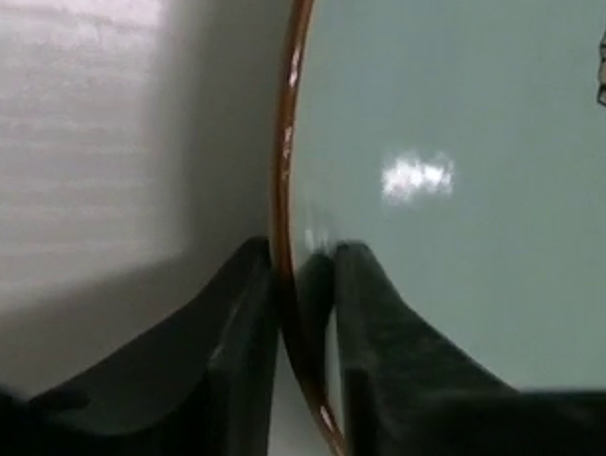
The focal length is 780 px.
[INFO] point (38, 227) → point (276, 455) length (centimeters): 6.9
[INFO] point (224, 439) distance from lens (centimeters): 8.2
[INFO] point (442, 195) distance from viewpoint (centimeters): 16.9
[INFO] est. distance point (262, 167) to point (296, 163) (centimeters): 1.0
[INFO] camera range to point (262, 167) (centimeters): 14.7
[INFO] lens-to-point (296, 163) distance (centimeters): 13.9
[INFO] distance camera to point (276, 455) (centimeters): 16.0
[INFO] range to point (210, 10) (centimeters): 13.5
